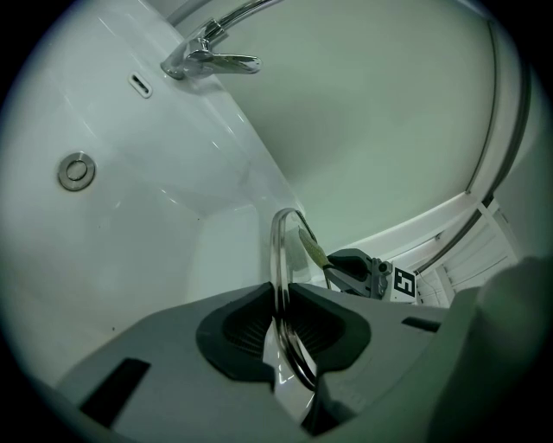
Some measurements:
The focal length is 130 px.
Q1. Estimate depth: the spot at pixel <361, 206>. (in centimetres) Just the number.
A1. 70.2

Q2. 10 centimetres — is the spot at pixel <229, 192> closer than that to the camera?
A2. No.

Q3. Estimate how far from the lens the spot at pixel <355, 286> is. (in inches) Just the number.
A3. 7.9

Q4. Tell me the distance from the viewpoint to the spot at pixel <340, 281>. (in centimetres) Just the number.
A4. 20.8

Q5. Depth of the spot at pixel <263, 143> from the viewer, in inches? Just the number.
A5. 16.2

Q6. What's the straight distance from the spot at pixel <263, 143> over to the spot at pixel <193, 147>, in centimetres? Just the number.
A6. 28.9

